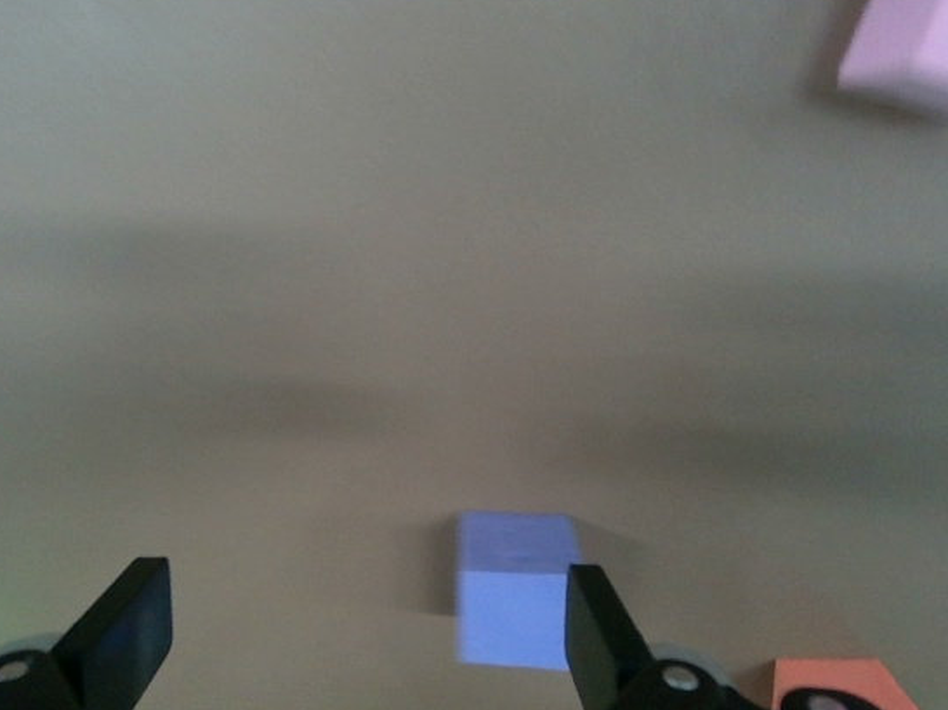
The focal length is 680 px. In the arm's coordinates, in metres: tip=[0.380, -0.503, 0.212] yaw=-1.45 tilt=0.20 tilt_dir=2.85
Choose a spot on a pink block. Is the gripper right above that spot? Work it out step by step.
Pink block: pixel (901, 58)
Spot straight below the gripper: (424, 348)
Error right in the picture ≈ 0.206 m
Error up in the picture ≈ 0.141 m
Picture right, in the arm's axes = (cos(yaw), sin(yaw)) = (cos(-1.45), sin(-1.45)) = (0.121, -0.993)
Picture up, in the arm's axes = (-sin(yaw), cos(yaw)) = (0.993, 0.121)
Move = error right × picture right + error up × picture up = 0.206 × (0.121, -0.993) + 0.141 × (0.993, 0.121) = (0.165, -0.187) m
New position = tip + move = (0.380, -0.503) + (0.165, -0.187) = (0.545, -0.690) m
Length of the move = √(0.165² + (-0.187)²) = 0.249 m
Lined up (within 0.02 m)? 0.249 ≥ 0.02, so no
